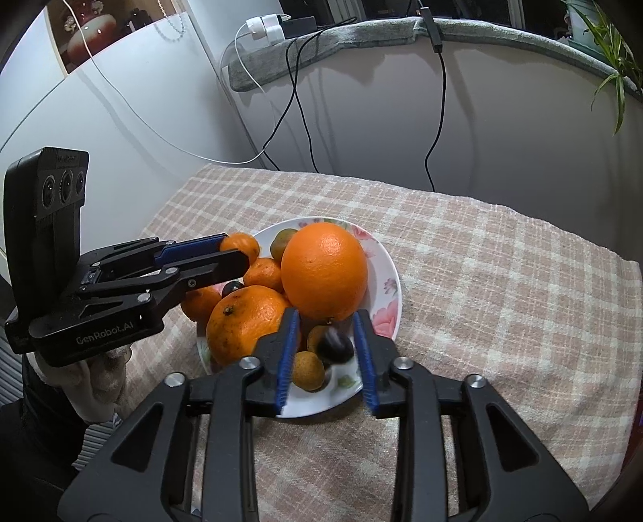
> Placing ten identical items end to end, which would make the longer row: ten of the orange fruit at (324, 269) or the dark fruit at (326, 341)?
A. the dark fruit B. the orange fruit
B.
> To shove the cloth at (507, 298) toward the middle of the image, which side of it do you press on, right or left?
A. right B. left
A.
